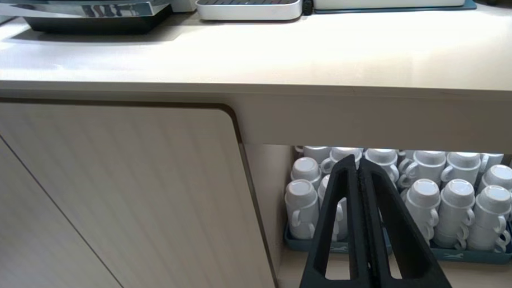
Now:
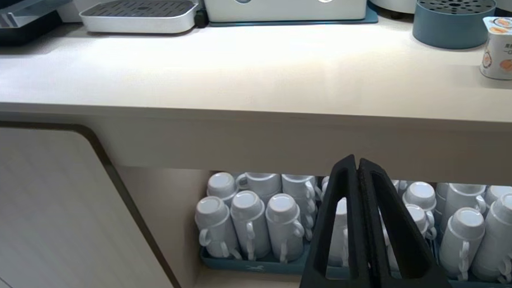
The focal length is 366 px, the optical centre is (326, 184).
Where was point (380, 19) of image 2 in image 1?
[478, 6]
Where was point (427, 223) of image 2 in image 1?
[510, 205]
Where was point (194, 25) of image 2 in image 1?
[302, 12]
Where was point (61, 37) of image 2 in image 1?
[176, 25]
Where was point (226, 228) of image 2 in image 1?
[314, 210]
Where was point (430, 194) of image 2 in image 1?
[511, 176]
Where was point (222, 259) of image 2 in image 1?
[306, 240]
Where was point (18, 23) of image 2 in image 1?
[153, 11]
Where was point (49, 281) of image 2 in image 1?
[146, 261]
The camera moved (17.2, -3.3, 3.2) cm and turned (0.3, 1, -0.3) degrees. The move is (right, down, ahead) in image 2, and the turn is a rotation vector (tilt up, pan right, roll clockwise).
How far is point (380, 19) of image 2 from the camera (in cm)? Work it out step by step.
Same point in image 1: (478, 6)
Lens distortion: small
Without the rotation = (478, 6) rotated by (-0.3, -1, 0.3) degrees = (471, 10)
Shift in x = 471 - 380 = 91 px
Pixels from centre = 471 - 326 = 145 px
Depth = (focal length · move right - pixels from centre · move ahead) / shift = (366 · 17.2 - 145 · 3.2) / 91 = (6295.2 - 464) / 91 = 5831.2 / 91 = 64.1 cm
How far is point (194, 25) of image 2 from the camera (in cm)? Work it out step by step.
Same point in image 1: (302, 12)
Lens distortion: small
Without the rotation = (302, 12) rotated by (-0.3, -1, 0.3) degrees = (297, 14)
Shift in x = 297 - 194 = 103 px
Pixels from centre = 297 - 326 = -29 px
Depth = (focal length · move right - pixels from centre · move ahead) / shift = (366 · 17.2 - (-29) · 3.2) / 103 = (6295.2 - (-92.8)) / 103 = 6388 / 103 = 62.0 cm
